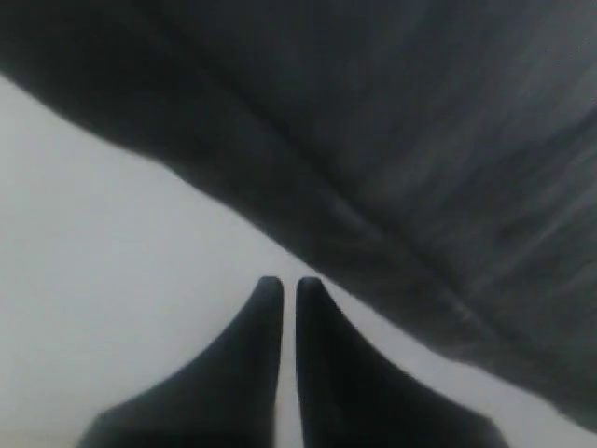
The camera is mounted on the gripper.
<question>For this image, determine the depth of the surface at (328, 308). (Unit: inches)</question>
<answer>4</answer>
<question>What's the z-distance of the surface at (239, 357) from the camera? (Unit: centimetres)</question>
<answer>8</answer>
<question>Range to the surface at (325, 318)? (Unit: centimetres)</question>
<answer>9</answer>
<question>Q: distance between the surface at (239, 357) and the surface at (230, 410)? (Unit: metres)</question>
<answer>0.02</answer>
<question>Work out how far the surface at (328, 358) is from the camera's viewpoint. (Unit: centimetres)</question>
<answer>8</answer>
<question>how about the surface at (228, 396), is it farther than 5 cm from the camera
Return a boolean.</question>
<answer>true</answer>
